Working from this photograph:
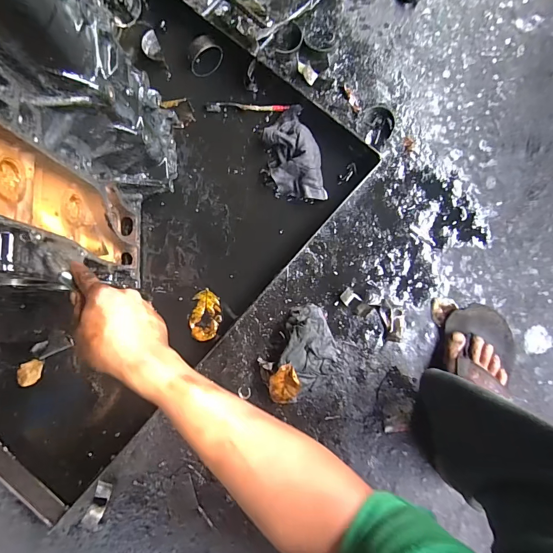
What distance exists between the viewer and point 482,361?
1.924 feet

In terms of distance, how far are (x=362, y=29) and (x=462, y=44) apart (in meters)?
0.200

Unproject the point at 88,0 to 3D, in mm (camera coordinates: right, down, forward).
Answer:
(-191, -280, 359)

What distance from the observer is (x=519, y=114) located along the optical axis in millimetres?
676

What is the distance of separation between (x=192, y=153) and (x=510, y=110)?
2.013 ft

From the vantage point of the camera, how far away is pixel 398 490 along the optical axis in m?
0.611

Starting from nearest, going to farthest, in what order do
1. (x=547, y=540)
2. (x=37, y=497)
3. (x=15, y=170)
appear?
(x=547, y=540)
(x=15, y=170)
(x=37, y=497)

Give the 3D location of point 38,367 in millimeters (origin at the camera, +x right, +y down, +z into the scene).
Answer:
(-428, 165, 635)

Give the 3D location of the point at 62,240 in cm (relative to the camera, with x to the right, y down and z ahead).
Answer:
(-25.0, -4.2, 41.3)

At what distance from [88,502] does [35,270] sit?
459 millimetres

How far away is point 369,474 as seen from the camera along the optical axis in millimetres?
612

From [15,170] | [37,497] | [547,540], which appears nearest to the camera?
[547,540]

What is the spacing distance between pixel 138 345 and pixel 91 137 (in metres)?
0.313

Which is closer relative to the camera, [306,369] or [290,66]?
[306,369]

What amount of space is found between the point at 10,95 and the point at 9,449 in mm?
600

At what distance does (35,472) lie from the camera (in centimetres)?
61.9

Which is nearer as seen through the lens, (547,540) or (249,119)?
(547,540)

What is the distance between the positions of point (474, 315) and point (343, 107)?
44.8cm

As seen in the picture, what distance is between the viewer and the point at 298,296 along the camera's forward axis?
637mm

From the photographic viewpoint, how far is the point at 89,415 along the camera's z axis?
2.055ft

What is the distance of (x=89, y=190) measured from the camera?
496mm

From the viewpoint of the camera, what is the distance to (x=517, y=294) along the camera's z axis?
63.9 centimetres

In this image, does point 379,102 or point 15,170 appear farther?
point 379,102
